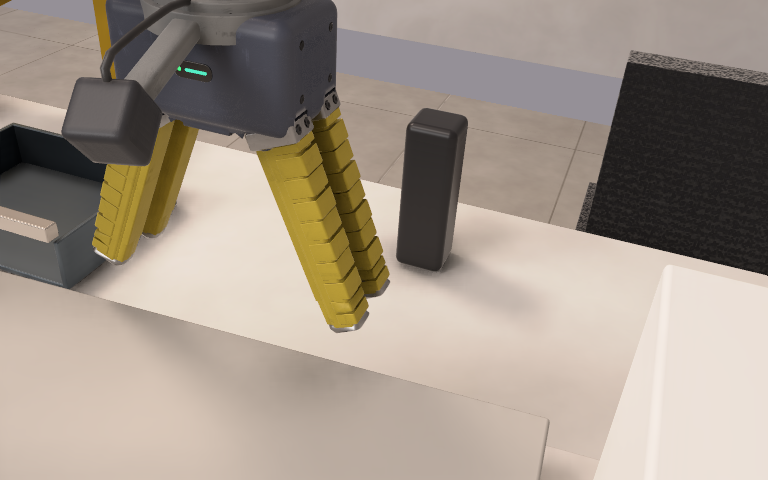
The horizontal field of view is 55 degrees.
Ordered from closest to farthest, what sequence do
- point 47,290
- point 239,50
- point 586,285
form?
point 239,50 < point 47,290 < point 586,285

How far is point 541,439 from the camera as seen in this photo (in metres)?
0.340

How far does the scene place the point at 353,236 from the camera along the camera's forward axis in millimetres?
370

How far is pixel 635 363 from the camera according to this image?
7.51 inches

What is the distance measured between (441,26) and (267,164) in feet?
11.733

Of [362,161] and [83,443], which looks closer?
[83,443]

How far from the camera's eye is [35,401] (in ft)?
1.122

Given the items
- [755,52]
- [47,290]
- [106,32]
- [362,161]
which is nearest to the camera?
[47,290]

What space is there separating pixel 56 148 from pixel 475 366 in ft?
1.812

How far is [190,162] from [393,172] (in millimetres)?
1721

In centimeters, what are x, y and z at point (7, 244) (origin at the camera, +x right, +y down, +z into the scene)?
(-38.2, 0.5, 74.1)

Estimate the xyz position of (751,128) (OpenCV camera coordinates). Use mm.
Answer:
(437, -133, 869)

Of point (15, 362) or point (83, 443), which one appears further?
point (15, 362)

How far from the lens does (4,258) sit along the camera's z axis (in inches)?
28.38

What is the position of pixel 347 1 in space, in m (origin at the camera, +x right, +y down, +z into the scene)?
(-0.192, -1.255, 3.843)

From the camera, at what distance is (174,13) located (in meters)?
0.293

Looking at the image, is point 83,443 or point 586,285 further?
point 586,285

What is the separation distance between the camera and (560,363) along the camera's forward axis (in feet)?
2.131

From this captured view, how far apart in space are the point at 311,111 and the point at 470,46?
3.558 metres

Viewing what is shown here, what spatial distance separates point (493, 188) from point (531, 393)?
198.2 centimetres

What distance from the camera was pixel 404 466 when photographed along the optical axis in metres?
0.323

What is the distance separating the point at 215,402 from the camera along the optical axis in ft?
1.141

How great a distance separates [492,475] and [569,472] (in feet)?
0.281
